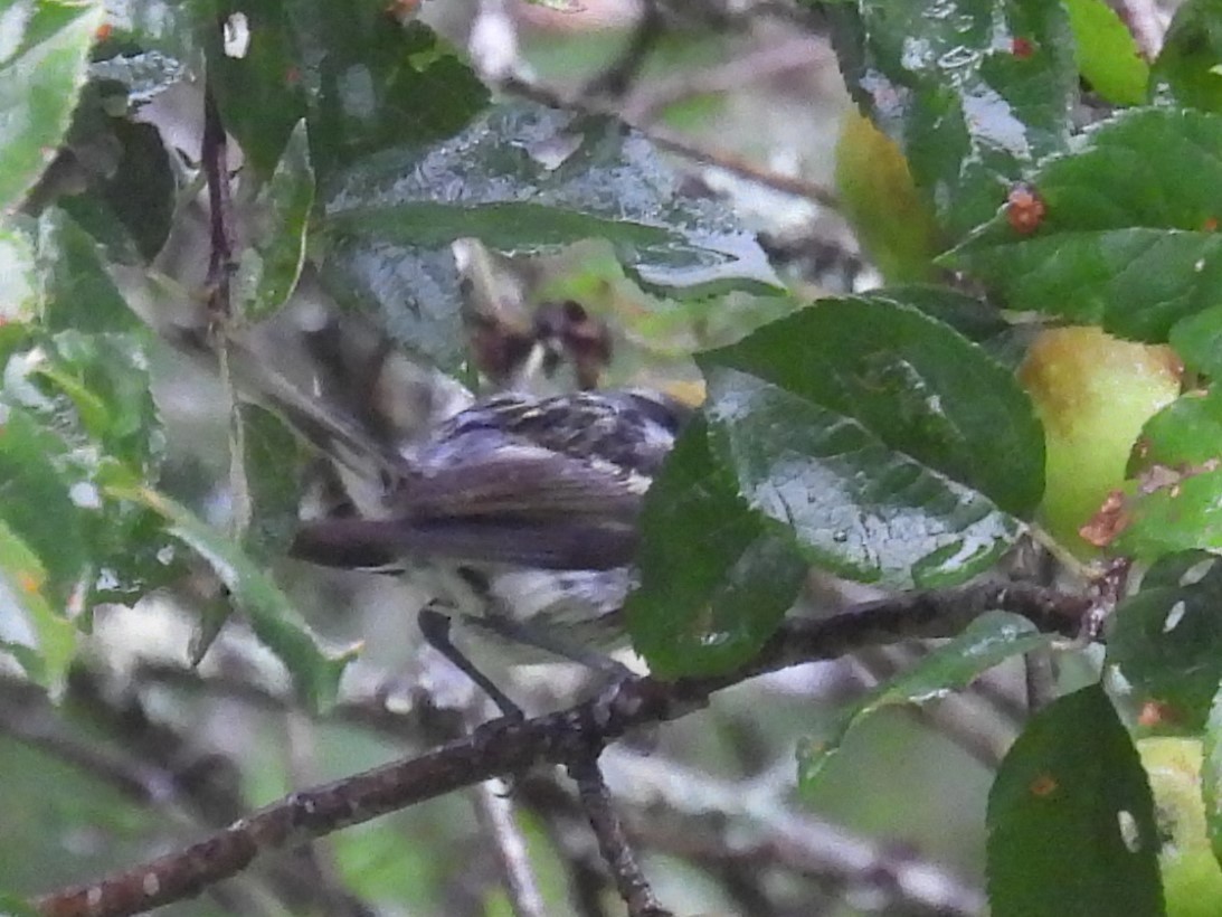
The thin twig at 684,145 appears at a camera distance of 0.514 m.
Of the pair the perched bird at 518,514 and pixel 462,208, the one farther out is the perched bird at 518,514.
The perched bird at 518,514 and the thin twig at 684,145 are 0.131 m apart.
